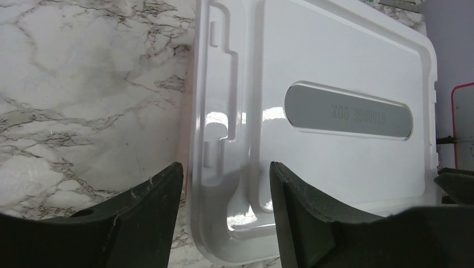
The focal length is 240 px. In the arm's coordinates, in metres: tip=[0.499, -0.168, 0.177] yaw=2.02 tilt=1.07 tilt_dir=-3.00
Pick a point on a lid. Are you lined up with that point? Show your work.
Lid: pixel (314, 75)
Where the gripper would land if lowered straight down: (227, 167)
Error right in the image ~ 0.076 m
Error up in the image ~ 0.072 m
Image right, in the arm's axes = (cos(yaw), sin(yaw)) = (cos(2.02), sin(2.02)) = (-0.434, 0.901)
Image up, in the arm's axes = (-sin(yaw), cos(yaw)) = (-0.901, -0.434)
Move = error right * image right + error up * image up = 0.076 * (-0.434, 0.901) + 0.072 * (-0.901, -0.434) = (-0.098, 0.037) m
Target = tip + move = (0.499, -0.168) + (-0.098, 0.037) = (0.401, -0.131) m
Distance to move = sqrt((-0.098)**2 + 0.037**2) = 0.105 m
Lined up (within 0.02 m)? 0.105 >= 0.02, so no
